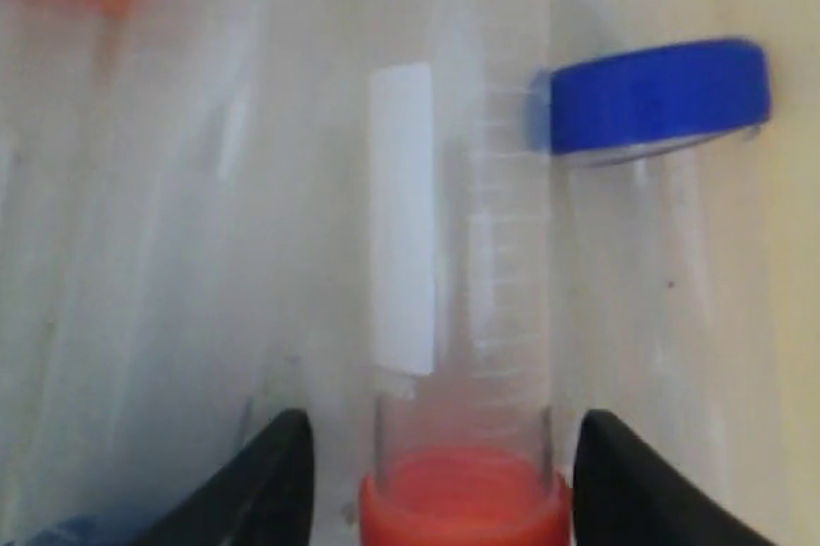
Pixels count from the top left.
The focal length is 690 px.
[request] Pushed sideways the short way to the frame's border, which border does the blue cap located at (688, 89) hit, right or left?
[A] left [B] right
[reply] B
[request] Which way should I slide the picture under the crop box to centre the blue cap located at (688, 89), right or left?
[A] left [B] right
[reply] A
